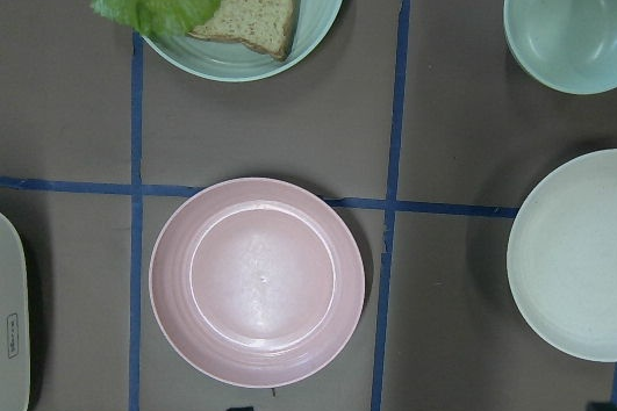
With sorted(objs, key=lambda o: o.x), would the cream plate at (616, 251) appear before or after a detection at the image's centre column?
After
Does the cream plate at (616, 251) fall inside the right half of the frame?
Yes
